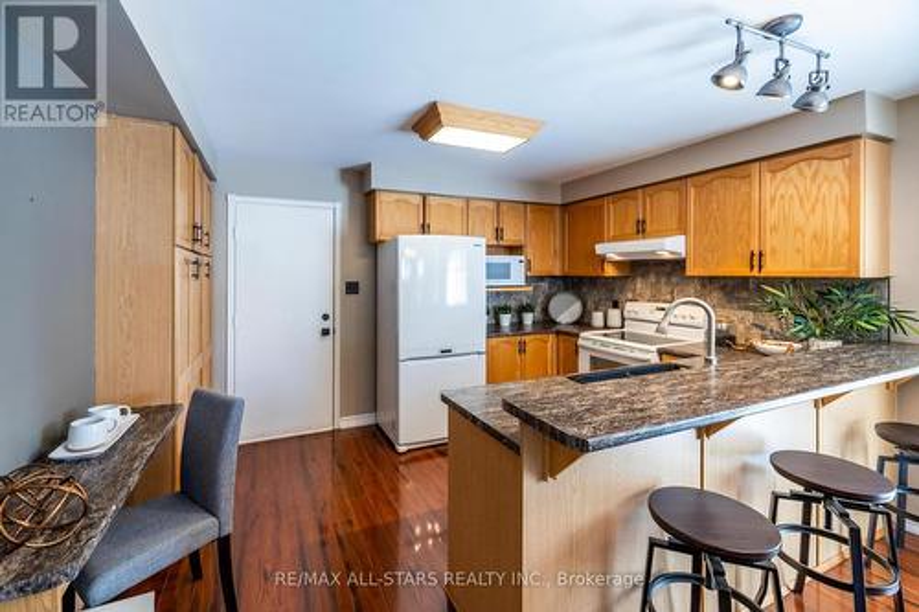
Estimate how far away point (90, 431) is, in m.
1.56
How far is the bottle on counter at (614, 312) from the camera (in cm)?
411.3
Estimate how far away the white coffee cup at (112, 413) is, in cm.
178.1
